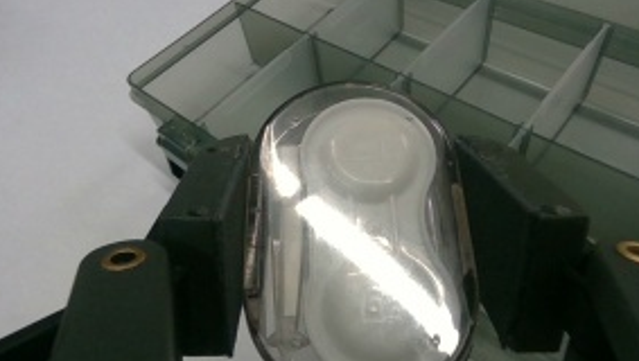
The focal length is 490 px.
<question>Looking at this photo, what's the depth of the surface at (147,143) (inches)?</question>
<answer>Estimated at 9.5 in.</answer>
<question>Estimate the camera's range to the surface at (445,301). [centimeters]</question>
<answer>8.4 cm, roughly.</answer>
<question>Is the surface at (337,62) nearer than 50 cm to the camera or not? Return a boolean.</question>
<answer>true</answer>
